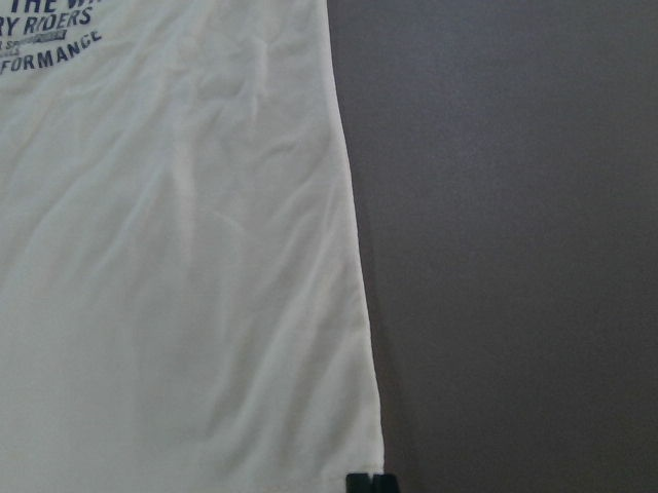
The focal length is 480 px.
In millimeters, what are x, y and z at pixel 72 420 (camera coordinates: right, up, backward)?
(-96, -65, -176)

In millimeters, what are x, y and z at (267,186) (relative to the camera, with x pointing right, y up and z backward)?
(-27, 25, -206)

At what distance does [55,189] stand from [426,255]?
169 millimetres

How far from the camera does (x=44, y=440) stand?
17.4 centimetres

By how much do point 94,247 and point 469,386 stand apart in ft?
0.531

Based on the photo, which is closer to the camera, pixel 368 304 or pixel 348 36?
pixel 368 304

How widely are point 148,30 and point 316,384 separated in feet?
0.668

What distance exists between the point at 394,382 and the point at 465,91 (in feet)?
0.436

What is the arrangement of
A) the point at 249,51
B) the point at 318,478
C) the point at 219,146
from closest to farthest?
the point at 318,478
the point at 219,146
the point at 249,51

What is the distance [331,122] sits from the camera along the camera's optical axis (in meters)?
0.216

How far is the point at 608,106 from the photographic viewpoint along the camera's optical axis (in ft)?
0.674

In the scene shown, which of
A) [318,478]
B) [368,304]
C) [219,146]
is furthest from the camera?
[219,146]

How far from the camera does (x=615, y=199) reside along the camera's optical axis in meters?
0.189

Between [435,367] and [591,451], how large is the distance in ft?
0.185

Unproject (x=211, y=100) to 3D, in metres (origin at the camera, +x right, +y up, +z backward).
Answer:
(-0.057, 0.069, -0.227)

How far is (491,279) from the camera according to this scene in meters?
0.182

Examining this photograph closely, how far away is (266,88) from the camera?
0.744ft

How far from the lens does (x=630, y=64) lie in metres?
0.212

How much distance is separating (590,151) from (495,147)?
0.039m

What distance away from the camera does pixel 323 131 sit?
214 mm

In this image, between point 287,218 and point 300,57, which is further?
point 300,57

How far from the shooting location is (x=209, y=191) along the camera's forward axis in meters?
0.208

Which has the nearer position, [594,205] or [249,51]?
[594,205]
